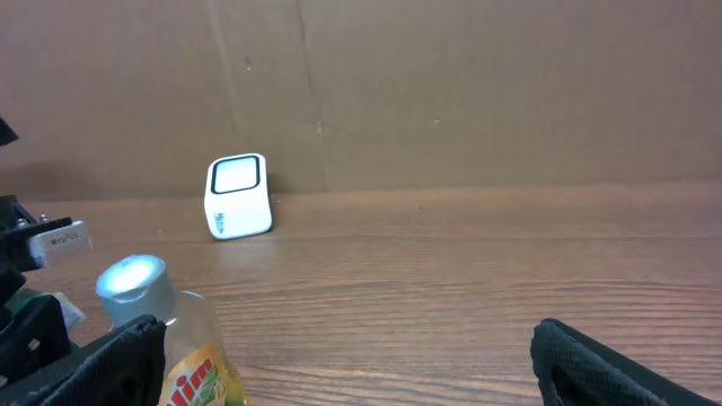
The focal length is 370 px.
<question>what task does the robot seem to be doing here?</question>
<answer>Unclear, maybe handling the bottle</answer>
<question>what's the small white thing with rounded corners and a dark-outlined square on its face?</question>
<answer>It looks like a small white electronic device with a screen, though I can't tell exactly what kind.</answer>
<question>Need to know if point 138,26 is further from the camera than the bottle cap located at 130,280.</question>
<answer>yes</answer>
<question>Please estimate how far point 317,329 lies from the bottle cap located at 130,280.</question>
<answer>Looks like 204 millimeters.</answer>
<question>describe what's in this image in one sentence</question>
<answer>A robot gripper's view of a wood-grain table with a clear bottle with a pale cap and fruit label at the lower left, a small white device further back, and a plain brown backdrop.</answer>
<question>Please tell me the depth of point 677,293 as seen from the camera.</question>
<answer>The depth is 346 millimeters.</answer>
